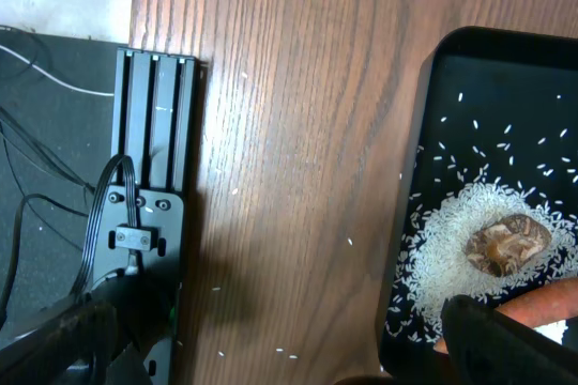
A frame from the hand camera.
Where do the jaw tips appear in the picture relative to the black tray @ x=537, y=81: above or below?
below

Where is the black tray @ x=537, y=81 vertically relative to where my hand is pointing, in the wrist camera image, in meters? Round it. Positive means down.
-0.03

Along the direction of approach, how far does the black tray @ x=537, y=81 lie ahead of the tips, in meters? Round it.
0.21

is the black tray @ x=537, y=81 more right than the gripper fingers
yes

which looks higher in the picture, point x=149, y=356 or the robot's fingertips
the robot's fingertips

